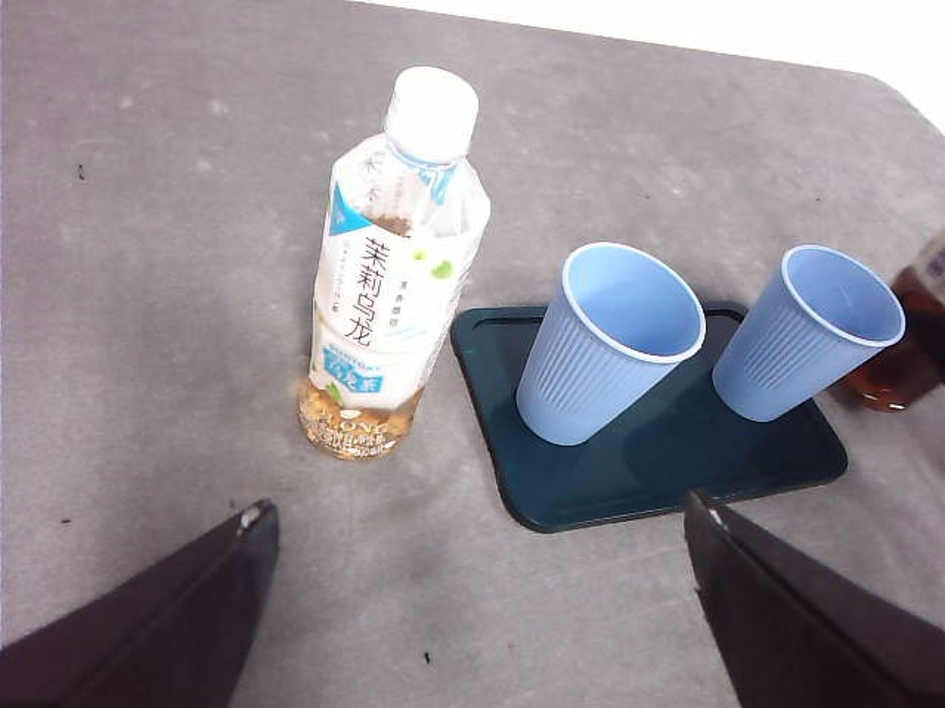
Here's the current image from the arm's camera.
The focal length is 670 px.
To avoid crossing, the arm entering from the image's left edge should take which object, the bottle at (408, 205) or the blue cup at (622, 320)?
the bottle
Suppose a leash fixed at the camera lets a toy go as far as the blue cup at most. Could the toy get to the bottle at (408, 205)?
yes
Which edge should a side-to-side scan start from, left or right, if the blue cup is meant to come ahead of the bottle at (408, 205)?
right
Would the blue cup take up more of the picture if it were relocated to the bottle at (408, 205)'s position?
yes
